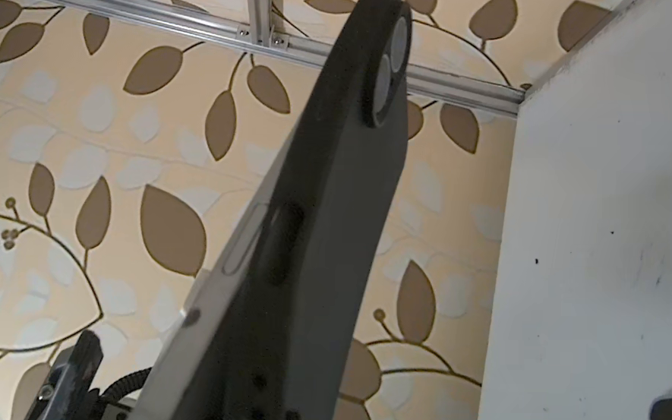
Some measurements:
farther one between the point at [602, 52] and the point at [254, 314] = The point at [602, 52]
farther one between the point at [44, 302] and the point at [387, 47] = The point at [44, 302]
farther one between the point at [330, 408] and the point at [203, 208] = The point at [203, 208]
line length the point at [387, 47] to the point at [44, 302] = 793mm
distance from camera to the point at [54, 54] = 825mm
